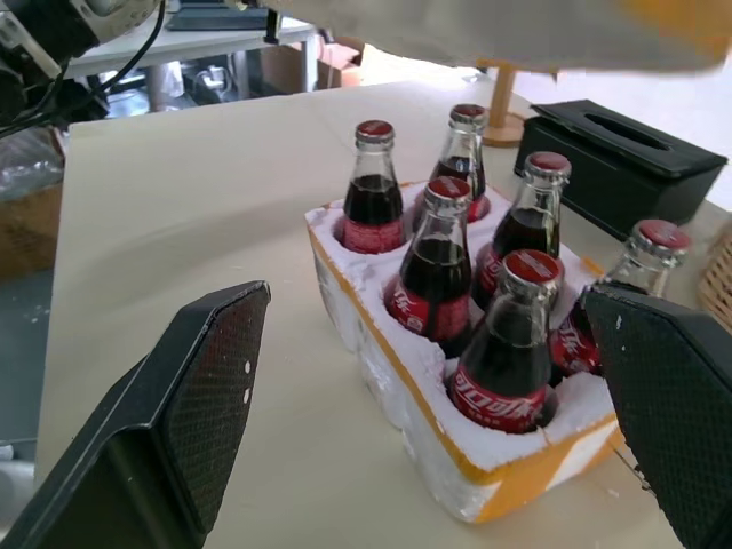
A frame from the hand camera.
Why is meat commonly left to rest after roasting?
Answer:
Resting allows the juices to redistribute, so that the meat stays moist when it is carved.
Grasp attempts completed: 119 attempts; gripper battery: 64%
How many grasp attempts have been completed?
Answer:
A total of 119 grasp attempts have been completed.
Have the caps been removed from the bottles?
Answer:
No, the bottles still have their caps on.
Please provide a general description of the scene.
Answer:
A pale tabletop holds a white foam carrier with orange edging, in which several capped glass bottles of dark liquid are standing. Two dark gripper fingers extend into view from the lower left and the right. A black box stands behind the carrier, and another table with equipment is visible in the background.
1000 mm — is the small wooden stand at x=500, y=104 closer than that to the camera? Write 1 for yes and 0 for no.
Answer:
1
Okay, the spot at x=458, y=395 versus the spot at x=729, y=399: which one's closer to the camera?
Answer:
The spot at x=729, y=399
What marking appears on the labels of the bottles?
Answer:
White lettering on red
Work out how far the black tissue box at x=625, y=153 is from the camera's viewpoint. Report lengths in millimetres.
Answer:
~500 mm
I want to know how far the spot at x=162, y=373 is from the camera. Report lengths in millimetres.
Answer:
~63 mm
